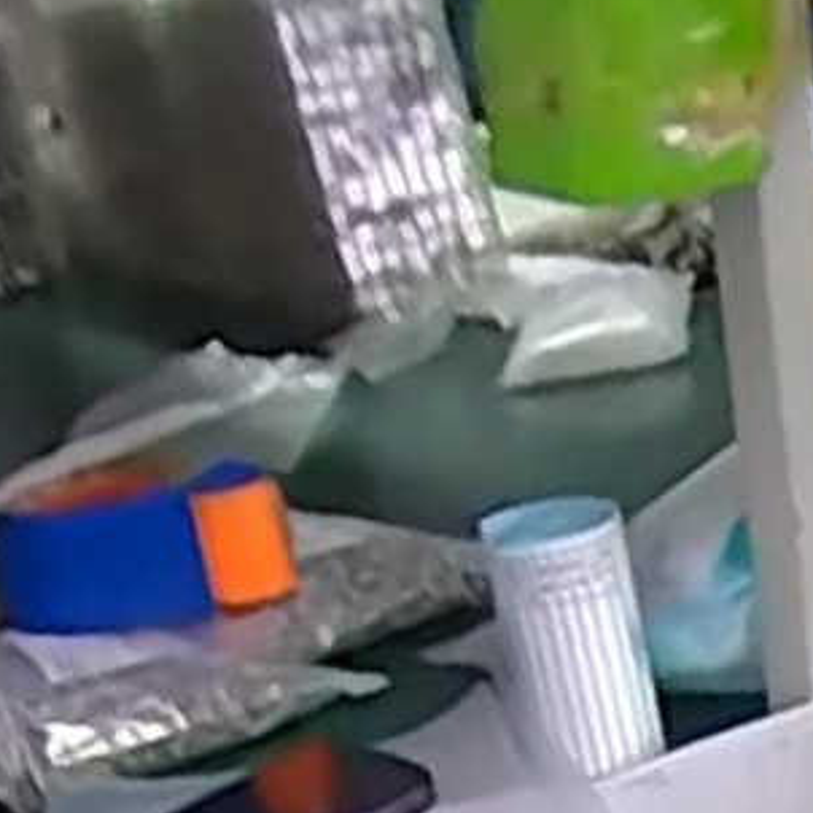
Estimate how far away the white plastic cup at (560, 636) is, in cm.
82.8
